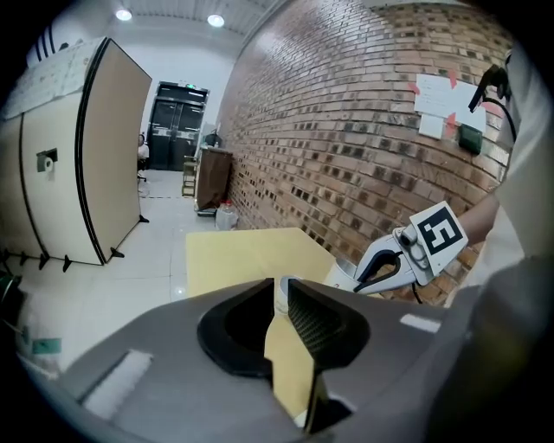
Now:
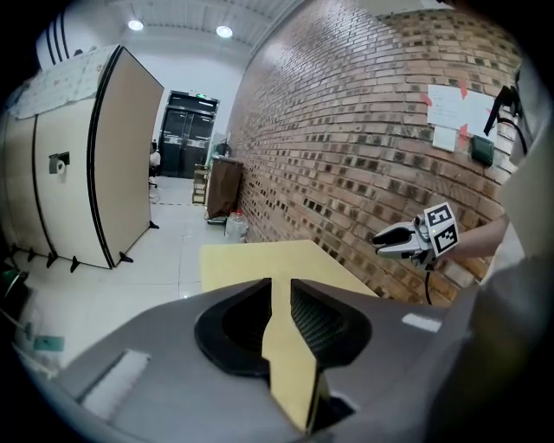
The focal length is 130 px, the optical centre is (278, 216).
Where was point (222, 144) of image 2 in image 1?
[212, 135]
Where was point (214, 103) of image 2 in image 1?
[204, 93]
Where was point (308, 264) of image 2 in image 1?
[294, 250]
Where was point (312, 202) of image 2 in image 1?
[299, 191]
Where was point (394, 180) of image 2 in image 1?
[379, 167]
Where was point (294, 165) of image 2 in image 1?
[282, 154]
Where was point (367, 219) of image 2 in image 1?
[352, 205]
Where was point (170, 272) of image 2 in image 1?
[162, 265]
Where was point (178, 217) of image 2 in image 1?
[168, 210]
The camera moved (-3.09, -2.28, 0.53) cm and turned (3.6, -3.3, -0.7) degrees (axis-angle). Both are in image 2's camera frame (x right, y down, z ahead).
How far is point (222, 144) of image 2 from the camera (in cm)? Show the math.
Same point in image 1: (212, 135)
Lens distortion: too large to triangulate
Estimated depth ≈ 266.8 cm
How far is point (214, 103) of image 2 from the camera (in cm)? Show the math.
Same point in image 1: (204, 93)
Lens distortion: too large to triangulate
Estimated depth ≈ 368.2 cm
